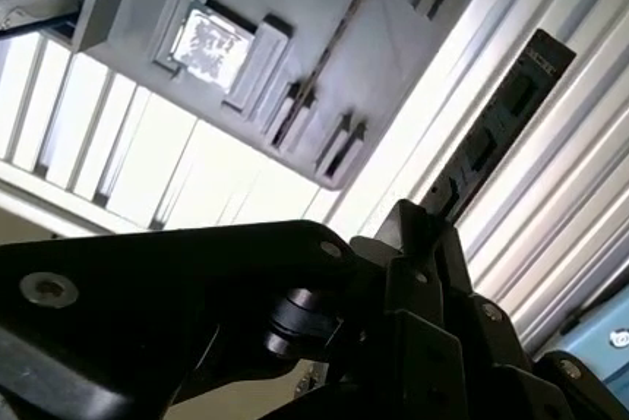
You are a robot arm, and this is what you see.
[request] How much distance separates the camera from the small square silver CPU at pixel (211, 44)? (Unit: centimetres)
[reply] approx. 31.9 cm
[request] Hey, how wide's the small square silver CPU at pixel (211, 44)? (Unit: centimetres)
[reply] approx. 3.8 cm
